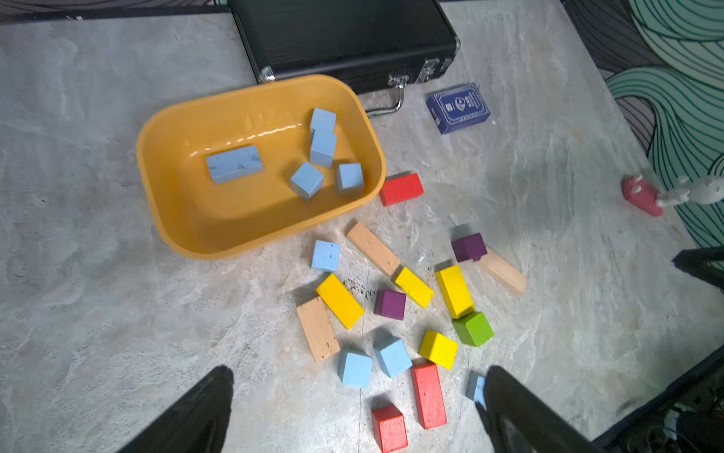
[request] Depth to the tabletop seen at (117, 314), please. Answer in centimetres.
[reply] The tabletop seen at (117, 314) sits about 26.9 centimetres away.
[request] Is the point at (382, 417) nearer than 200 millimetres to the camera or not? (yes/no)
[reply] No
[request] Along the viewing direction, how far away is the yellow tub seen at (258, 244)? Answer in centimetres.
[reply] 25.1 centimetres from the camera.
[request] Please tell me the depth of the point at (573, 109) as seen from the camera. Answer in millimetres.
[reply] It's about 490 millimetres away.
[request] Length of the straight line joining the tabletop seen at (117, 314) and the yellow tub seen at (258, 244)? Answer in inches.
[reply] Around 6.8 inches.
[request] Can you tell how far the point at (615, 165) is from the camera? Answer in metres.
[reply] Depth: 0.475 metres.
